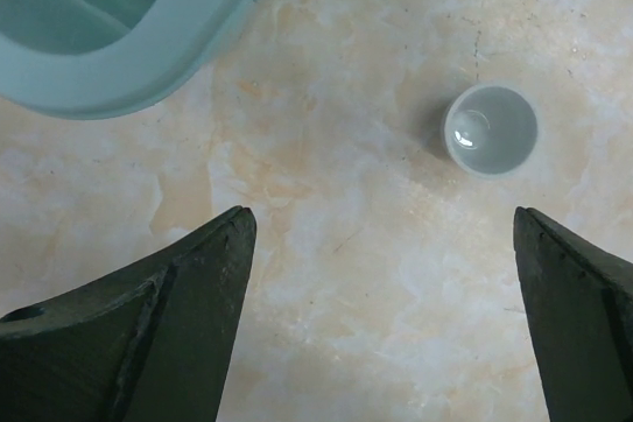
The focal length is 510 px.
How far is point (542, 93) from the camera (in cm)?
26.8
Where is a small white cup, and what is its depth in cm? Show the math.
Pixel: (492, 121)
Opposite edges: (490, 84), (490, 177)
Size in the image = 177 - 84 = 93 px
Actual size ≈ 4.3 cm
Depth = focal length · actual size / size in the image = 510 · 4.3 / 93 = 23.6 cm
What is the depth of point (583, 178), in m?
0.275
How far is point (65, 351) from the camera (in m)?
0.062
